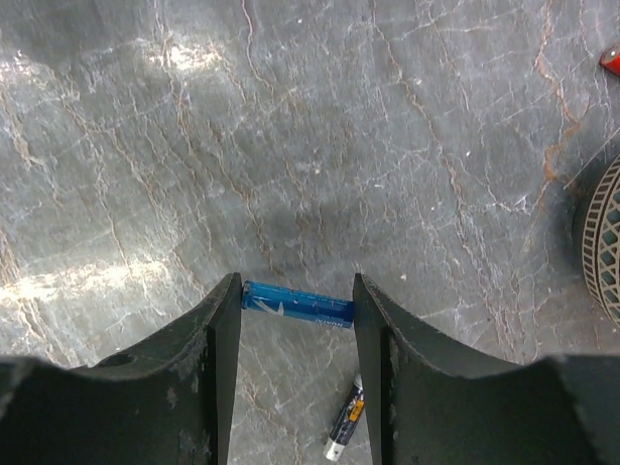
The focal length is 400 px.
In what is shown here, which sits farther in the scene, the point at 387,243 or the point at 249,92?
the point at 387,243

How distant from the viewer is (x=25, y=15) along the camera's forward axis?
132 millimetres

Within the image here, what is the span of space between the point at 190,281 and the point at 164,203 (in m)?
0.03

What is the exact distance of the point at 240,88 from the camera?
0.15 metres

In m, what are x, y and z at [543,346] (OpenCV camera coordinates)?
(0.124, 0.061, 0.209)

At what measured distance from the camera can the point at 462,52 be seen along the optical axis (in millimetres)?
169

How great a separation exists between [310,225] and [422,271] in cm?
5.9

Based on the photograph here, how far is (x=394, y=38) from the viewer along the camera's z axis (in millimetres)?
162

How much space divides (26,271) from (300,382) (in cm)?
12.2

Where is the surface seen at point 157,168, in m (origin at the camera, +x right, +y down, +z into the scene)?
(-0.058, -0.024, 0.150)

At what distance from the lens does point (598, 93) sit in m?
0.19

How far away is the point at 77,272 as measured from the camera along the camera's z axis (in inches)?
5.92

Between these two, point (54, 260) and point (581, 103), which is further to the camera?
point (581, 103)

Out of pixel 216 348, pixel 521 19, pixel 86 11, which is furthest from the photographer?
pixel 521 19

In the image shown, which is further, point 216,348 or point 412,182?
point 412,182

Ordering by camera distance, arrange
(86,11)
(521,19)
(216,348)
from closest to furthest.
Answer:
(216,348), (86,11), (521,19)

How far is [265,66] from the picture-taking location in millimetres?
152

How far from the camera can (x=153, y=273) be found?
0.16 metres

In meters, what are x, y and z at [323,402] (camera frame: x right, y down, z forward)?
(0.006, 0.080, 0.185)

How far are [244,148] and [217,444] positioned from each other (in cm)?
10.4

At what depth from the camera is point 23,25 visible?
0.435 feet

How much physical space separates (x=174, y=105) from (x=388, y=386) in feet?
0.40

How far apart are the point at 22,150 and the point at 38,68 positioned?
0.097 feet
